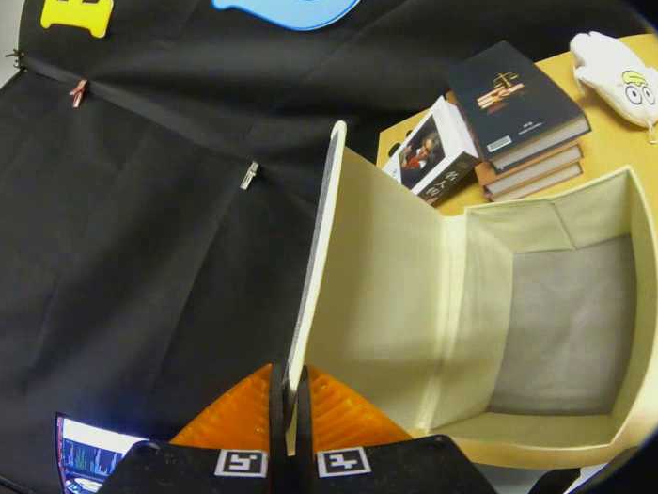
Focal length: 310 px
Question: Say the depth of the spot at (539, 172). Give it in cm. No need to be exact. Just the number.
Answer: 35

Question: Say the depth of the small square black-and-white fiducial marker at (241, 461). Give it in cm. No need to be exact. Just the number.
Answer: 6

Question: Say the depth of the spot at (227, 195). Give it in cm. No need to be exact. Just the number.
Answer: 91

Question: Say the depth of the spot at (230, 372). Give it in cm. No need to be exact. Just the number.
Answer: 85

